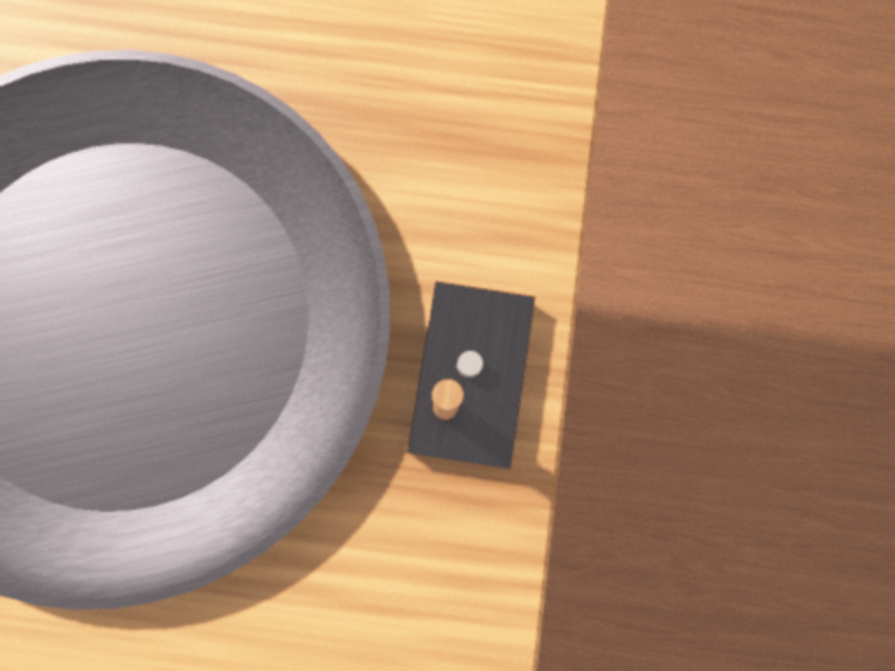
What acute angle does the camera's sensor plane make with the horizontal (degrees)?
8 deg
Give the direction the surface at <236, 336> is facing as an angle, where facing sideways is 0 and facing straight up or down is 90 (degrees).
90 deg
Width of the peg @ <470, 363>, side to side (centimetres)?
0.9 cm
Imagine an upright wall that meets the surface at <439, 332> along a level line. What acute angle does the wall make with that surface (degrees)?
90 deg
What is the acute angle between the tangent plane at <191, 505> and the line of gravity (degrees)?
68 deg
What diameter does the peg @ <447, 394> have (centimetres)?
0.9 cm
